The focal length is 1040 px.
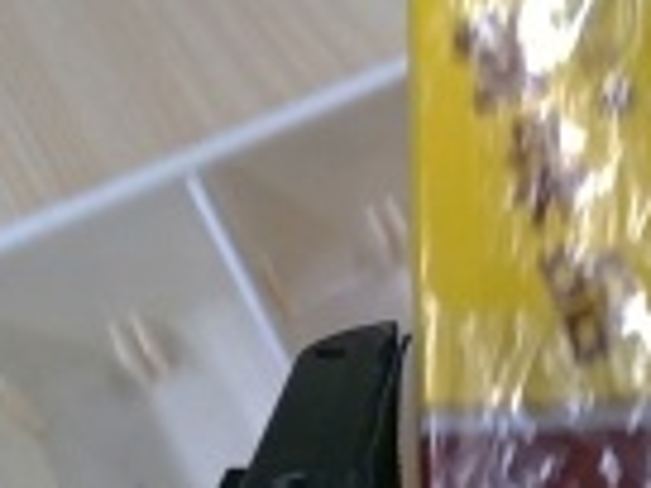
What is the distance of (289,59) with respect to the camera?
227 mm

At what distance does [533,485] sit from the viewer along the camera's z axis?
0.083m

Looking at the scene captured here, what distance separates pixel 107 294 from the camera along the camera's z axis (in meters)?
0.178

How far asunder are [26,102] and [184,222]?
78 millimetres

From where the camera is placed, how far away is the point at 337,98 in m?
0.161

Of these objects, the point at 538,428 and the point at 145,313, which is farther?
the point at 145,313

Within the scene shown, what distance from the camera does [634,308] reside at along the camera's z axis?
8.5cm

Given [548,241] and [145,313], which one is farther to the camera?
[145,313]

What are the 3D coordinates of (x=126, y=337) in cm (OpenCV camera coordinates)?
(-3.5, 1.7, 19.0)

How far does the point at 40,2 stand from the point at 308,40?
60mm

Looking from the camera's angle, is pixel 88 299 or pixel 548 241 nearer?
pixel 548 241

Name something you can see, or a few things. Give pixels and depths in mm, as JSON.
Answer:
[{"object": "small box", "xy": [576, 212], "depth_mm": 87}]

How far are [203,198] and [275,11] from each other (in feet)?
0.277

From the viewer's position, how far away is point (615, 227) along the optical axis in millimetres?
86

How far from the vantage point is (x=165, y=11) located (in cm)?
23.6

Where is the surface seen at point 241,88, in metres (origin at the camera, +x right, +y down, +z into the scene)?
(-0.017, -0.032, 0.226)

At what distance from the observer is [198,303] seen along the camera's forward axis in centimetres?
19.1
